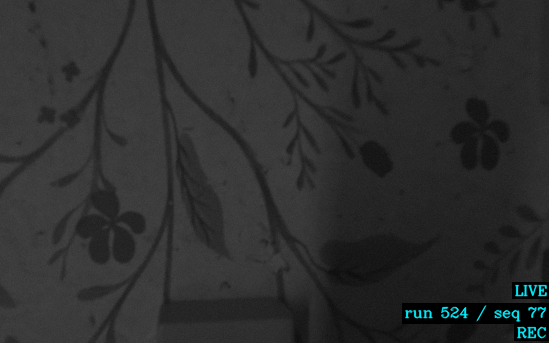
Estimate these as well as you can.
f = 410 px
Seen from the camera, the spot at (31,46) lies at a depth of 3.4 inches.
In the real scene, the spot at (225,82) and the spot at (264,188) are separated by 1.0 inches, point to point.
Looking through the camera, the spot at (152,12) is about 3.7 inches away.
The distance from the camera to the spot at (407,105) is 4.3 inches.
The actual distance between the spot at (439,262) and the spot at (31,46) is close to 4.3 inches.
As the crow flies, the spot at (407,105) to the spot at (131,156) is 2.7 inches.
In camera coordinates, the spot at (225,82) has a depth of 3.8 inches.
